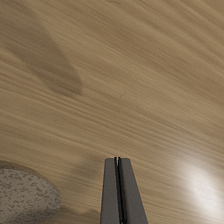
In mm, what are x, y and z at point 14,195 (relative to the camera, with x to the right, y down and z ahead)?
(-93, 79, 175)

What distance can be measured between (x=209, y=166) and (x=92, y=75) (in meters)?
0.135

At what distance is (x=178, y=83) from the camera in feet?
0.410

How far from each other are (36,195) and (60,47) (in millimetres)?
143

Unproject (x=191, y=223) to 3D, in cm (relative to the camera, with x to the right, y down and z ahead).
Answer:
(9.6, 13.4, 23.1)

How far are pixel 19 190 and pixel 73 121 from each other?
3.71 inches

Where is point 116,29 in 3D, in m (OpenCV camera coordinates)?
(0.002, -0.046, 0.104)

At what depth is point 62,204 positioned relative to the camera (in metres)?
0.195

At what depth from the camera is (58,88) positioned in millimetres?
122

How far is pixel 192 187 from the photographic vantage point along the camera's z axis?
19.1 centimetres

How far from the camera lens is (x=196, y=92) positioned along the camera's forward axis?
130mm

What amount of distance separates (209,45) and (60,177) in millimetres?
155

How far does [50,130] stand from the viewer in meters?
0.141

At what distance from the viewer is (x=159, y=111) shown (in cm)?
13.7

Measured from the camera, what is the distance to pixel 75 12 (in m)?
0.098

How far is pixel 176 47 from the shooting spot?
11.2 centimetres
